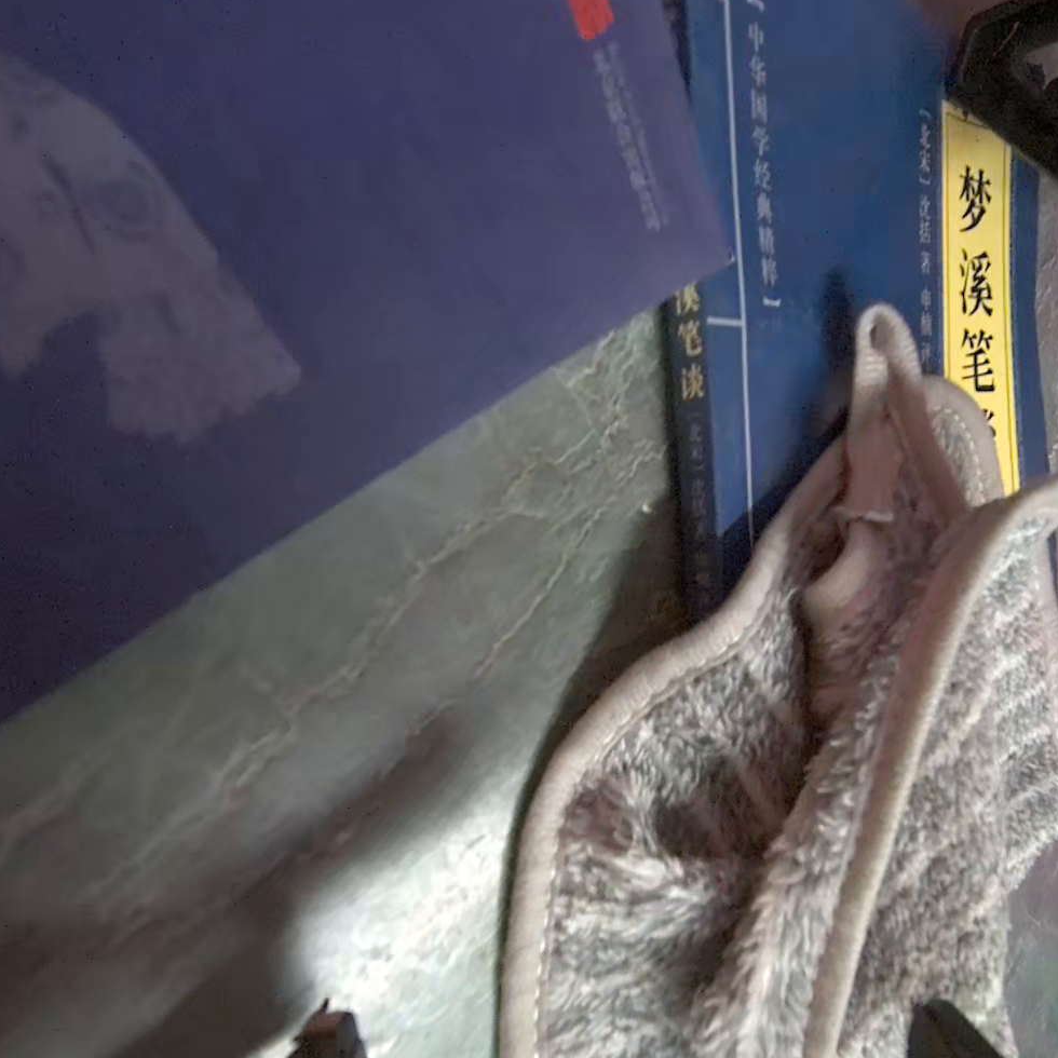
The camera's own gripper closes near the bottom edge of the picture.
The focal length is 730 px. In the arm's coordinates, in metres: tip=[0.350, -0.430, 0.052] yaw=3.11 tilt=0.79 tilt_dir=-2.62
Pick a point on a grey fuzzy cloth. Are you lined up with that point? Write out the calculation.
Grey fuzzy cloth: at (801, 803)
Where the gripper would land if lowered straight down: (496, 933)
Error right in the image: about 0.046 m
Error up in the image: about 0.018 m
Image right, in the arm's axes = (cos(yaw), sin(yaw)) = (cos(3.11), sin(3.11)) = (-1.000, 0.032)
Image up, in the arm's axes = (-sin(yaw), cos(yaw)) = (-0.032, -1.000)
Move = error right * image right + error up * image up = 0.046 * (-1.000, 0.032) + 0.018 * (-0.032, -1.000) = (-0.047, -0.017) m
Goal = tip + move = (0.350, -0.430) + (-0.047, -0.017) = (0.303, -0.447) m
Length of the move = sqrt((-0.047)^2 + (-0.017)^2) = 0.050 m
Lined up (within 0.02 m)? 0.050 >= 0.02, so no
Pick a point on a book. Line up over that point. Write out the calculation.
Book: at (67, 272)
Where the gripper would land if lowered straight down: (496, 933)
Error right in the image: about -0.053 m
Error up in the image: about 0.086 m
Image right, in the arm's axes = (cos(yaw), sin(yaw)) = (cos(3.11), sin(3.11)) = (-1.000, 0.032)
Image up, in the arm's axes = (-sin(yaw), cos(yaw)) = (-0.032, -1.000)
Move = error right * image right + error up * image up = -0.053 * (-1.000, 0.032) + 0.086 * (-0.032, -1.000) = (0.050, -0.088) m
Goal = tip + move = (0.350, -0.430) + (0.050, -0.088) = (0.400, -0.518) m
Length of the move = sqrt(0.050^2 + (-0.088)^2) = 0.101 m
Already lined up (within 0.02 m)? 0.101 >= 0.02, so no
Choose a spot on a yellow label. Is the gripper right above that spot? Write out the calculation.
Yellow label: at (974, 151)
Where the gripper would land if lowered straight down: (496, 933)
Error right in the image: about 0.128 m
Error up in the image: about 0.153 m
Image right, in the arm's axes = (cos(yaw), sin(yaw)) = (cos(3.11), sin(3.11)) = (-1.000, 0.032)
Image up, in the arm's axes = (-sin(yaw), cos(yaw)) = (-0.032, -1.000)
Move = error right * image right + error up * image up = 0.128 * (-1.000, 0.032) + 0.153 * (-0.032, -1.000) = (-0.133, -0.149) m
Goal = tip + move = (0.350, -0.430) + (-0.133, -0.149) = (0.217, -0.579) m
Length of the move = sqrt((-0.133)^2 + (-0.149)^2) = 0.200 m
Lined up (within 0.02 m)? 0.200 >= 0.02, so no
